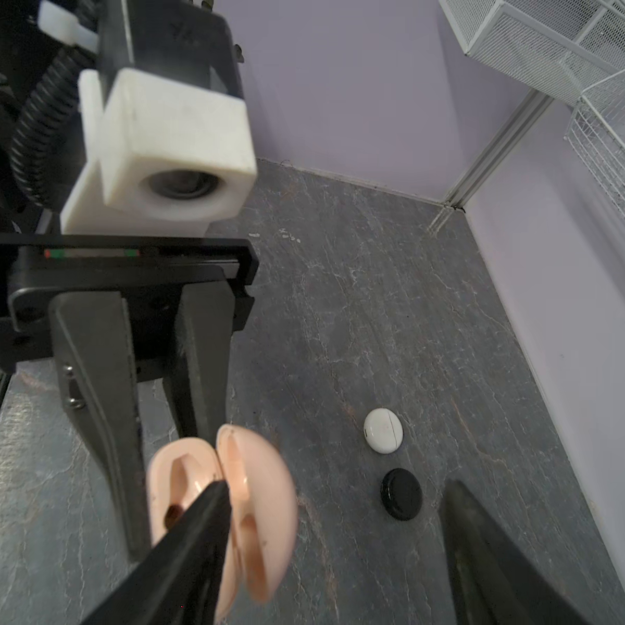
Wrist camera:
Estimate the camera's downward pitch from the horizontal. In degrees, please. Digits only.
53

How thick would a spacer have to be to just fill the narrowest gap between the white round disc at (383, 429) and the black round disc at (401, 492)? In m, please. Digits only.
0.019

